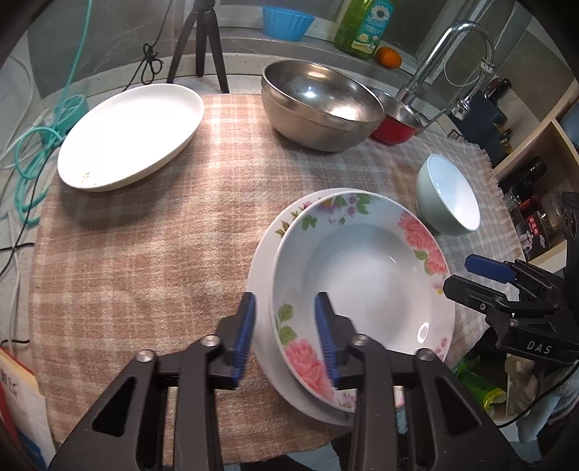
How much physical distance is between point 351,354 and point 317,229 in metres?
0.103

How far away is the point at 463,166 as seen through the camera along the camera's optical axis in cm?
38.6

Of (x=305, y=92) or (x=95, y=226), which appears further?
(x=305, y=92)

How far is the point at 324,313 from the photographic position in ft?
0.332

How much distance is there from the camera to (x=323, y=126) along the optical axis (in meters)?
0.181

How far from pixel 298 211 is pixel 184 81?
374 mm

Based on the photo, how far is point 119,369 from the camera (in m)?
0.112

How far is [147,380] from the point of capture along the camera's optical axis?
53mm

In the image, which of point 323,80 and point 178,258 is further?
point 323,80

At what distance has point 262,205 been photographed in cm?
19.8

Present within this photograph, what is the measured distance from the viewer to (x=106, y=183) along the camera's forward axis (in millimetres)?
132

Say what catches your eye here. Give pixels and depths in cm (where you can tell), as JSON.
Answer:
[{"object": "faucet", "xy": [432, 55]}, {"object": "flatter floral plate", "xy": [262, 275], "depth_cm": 14.3}, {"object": "checked cloth", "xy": [145, 254], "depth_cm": 15.4}, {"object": "deep floral plate", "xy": [362, 279], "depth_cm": 18.0}, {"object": "white oval dish", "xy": [130, 136], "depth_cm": 19.4}, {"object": "large steel bowl", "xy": [322, 105], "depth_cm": 24.5}]

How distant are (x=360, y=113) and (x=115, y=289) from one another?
0.318 m

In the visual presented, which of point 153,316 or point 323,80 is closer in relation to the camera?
point 153,316

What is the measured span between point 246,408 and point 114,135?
315mm

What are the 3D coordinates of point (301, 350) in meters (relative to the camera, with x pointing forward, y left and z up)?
(0.126, -0.010, -0.067)

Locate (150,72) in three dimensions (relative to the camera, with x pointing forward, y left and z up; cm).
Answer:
(28.1, 26.6, 33.1)

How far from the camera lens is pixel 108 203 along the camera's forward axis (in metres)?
0.159
